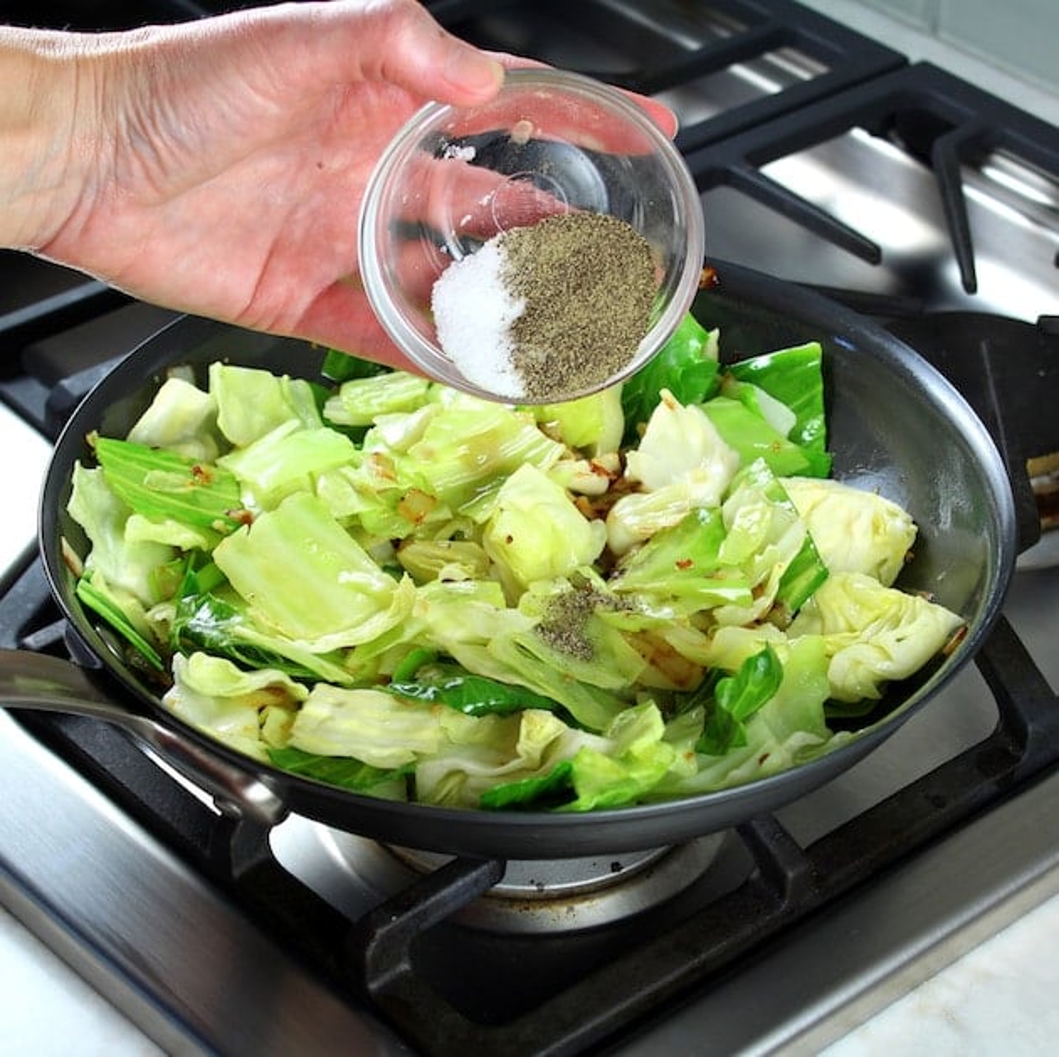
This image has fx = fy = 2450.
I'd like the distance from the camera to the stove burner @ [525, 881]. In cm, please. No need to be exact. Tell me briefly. Approximately 64 cm.
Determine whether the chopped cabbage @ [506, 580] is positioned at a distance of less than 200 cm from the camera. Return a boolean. true
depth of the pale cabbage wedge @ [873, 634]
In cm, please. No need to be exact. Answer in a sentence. I'd say 66 cm.
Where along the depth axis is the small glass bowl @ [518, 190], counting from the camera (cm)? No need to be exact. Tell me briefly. Around 68 cm.
